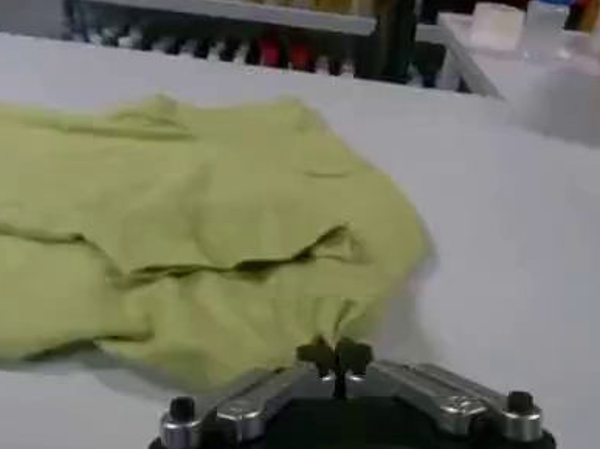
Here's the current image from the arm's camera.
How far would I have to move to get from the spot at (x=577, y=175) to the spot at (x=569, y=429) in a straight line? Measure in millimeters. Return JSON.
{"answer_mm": 316}
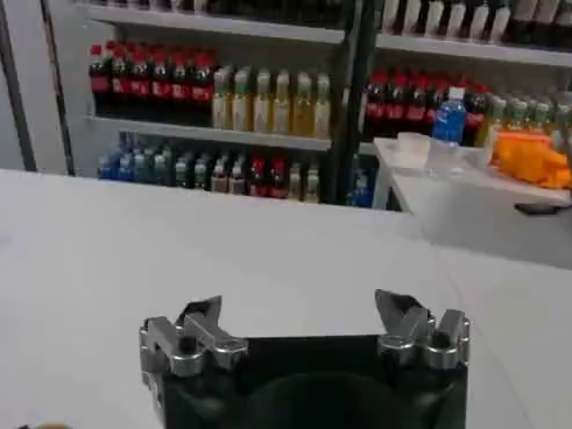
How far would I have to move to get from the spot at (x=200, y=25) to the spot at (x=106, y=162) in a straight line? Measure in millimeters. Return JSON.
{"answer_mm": 615}
